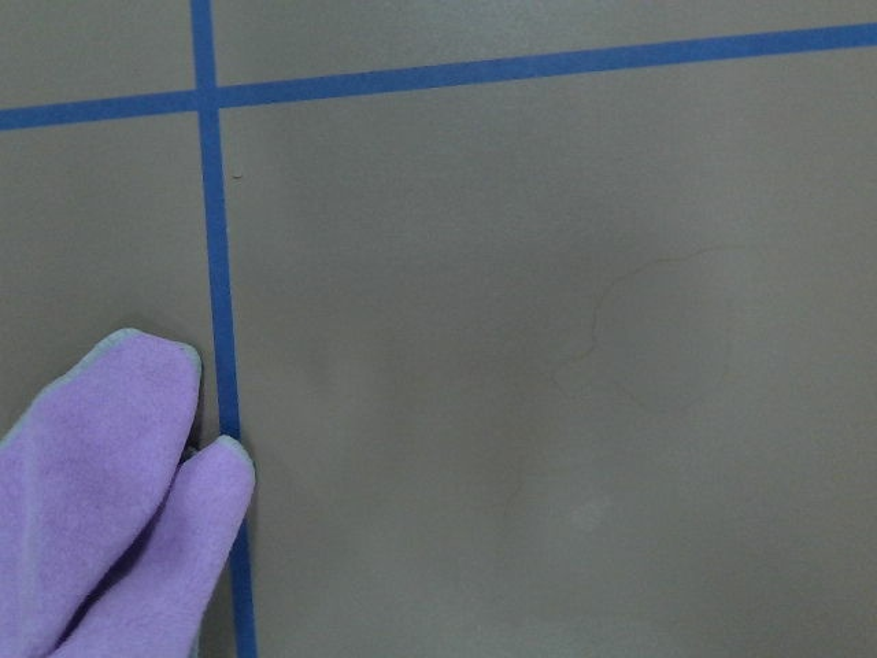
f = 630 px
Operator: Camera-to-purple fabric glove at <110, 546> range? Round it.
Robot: Approximately 10 in.
